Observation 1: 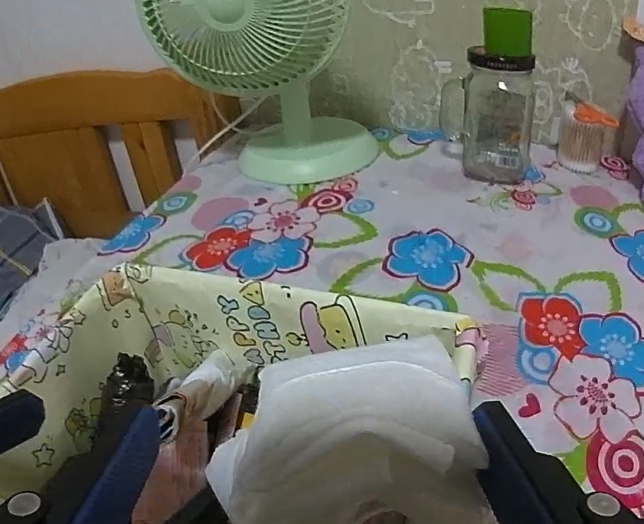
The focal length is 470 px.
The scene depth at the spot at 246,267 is 40.7 cm.
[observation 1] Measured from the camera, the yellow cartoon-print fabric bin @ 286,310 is 22.3 cm away.
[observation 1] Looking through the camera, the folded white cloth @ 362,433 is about 10.1 cm away.
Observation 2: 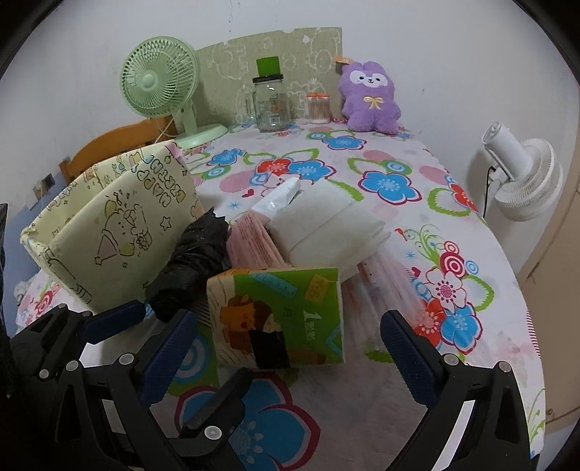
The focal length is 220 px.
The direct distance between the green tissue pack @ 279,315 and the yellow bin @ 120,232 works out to 12.9 cm.
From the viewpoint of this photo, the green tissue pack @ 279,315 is 10.9 cm away.
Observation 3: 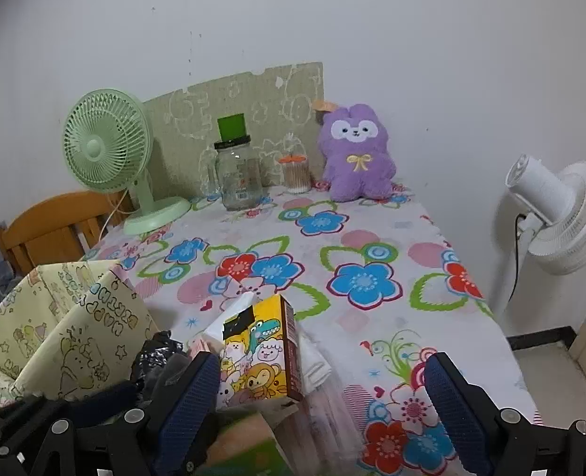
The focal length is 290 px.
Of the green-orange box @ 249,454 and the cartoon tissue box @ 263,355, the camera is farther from the cartoon tissue box.
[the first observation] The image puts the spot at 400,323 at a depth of 20.4 cm.
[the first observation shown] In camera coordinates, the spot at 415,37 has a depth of 56.0 cm.
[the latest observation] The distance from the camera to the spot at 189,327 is 28.3 cm.
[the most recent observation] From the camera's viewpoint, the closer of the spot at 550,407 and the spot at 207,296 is the spot at 207,296.
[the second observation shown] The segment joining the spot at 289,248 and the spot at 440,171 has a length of 30.3 cm.
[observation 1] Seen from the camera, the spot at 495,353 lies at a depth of 30.1 cm.
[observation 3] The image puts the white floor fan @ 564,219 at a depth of 41.1 cm.
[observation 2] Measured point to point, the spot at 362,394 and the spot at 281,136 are 47.6 cm apart.
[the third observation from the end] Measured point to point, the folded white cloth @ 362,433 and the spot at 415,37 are 57.9 cm apart.
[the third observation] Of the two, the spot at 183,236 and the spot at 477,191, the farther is the spot at 477,191.
